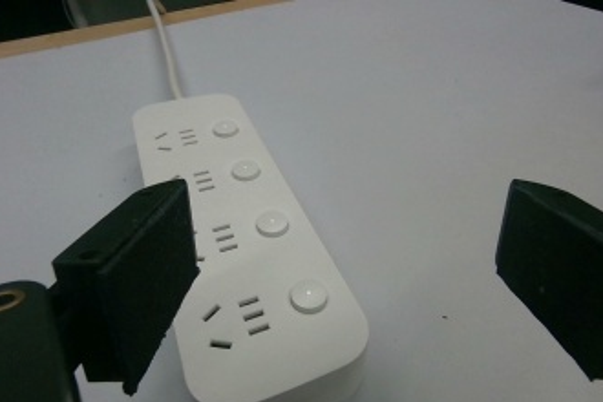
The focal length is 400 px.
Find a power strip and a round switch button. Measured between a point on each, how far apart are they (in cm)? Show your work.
Power strip: pixel (273, 324), depth ≈ 14.6 cm
Round switch button: pixel (307, 293), depth ≈ 15.4 cm
Difference in the image plane ≈ 1.6 cm
Depth difference = 15.4 - 14.6 = 0.8 cm
Total distance = √(difference in the image plane² + depth difference²) = √(1.6² + 0.8²) = 1.8 cm
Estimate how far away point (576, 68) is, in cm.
39.5
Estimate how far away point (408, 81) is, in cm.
36.1
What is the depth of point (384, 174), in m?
0.262
